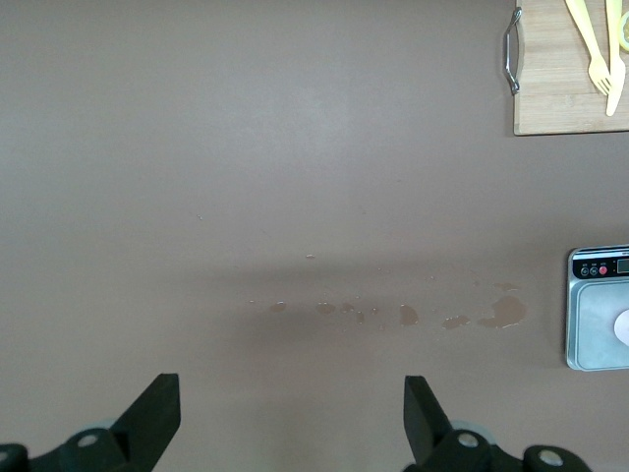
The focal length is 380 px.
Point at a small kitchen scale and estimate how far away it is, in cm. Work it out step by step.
Position in the image: (597, 322)
Edges: (597, 248), (597, 370)
Size in the image = 370 − 248 = 122 px
Physical size ≈ 19.4 cm
Distance = focal length × physical size / size in the image = 380 × 19.4 / 122 = 60.4 cm
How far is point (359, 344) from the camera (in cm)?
62.1
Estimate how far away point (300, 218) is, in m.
0.588
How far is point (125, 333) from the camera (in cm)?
61.0
